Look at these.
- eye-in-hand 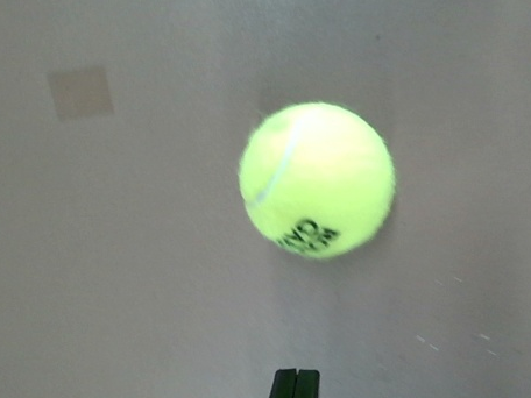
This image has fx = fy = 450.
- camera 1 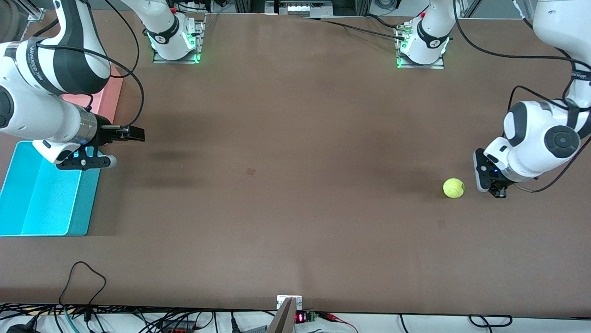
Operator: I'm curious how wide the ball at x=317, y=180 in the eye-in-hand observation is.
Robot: 6.5 cm
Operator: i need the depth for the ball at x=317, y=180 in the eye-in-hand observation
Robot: 17.3 cm
